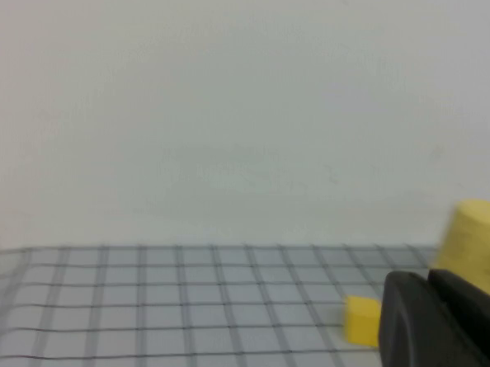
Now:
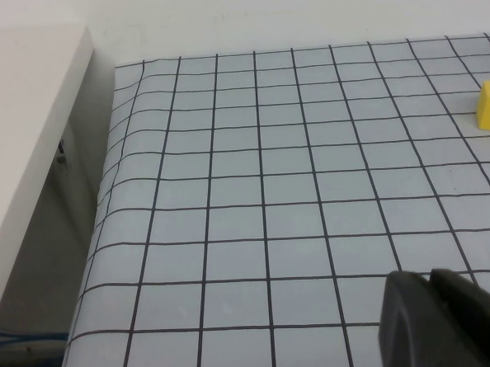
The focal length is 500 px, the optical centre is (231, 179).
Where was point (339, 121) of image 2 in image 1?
[218, 327]
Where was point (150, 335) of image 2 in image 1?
out of view
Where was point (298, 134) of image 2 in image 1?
[176, 340]
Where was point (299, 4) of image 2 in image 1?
[187, 208]
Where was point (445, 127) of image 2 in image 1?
[316, 339]
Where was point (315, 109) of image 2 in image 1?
[196, 312]
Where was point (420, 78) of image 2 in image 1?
[293, 286]
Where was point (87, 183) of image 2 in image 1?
out of view
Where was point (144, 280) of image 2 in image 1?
out of view
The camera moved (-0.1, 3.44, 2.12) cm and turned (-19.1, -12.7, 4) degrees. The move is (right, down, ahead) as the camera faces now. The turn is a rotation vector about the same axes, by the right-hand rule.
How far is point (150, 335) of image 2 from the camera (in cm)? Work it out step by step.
Same point in image 1: out of view, so can't triangulate
Depth ≈ 37.0 cm
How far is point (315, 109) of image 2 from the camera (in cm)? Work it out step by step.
Same point in image 1: (196, 312)
Lens distortion: small
Corrected for the turn = (196, 312) rotated by (19.1, 12.7, -4) degrees = (311, 140)
Disparity in y = 140 - 109 = 31 px
Pixels from centre = 140 - 179 = -39 px
Depth = (focal length · move down - pixels from centre · move ahead) / disparity = (500 · 3.44 - (-39) · 2.12) / 31 = (1720 - (-82.68)) / 31 = 1802.68 / 31 = 58.2 cm
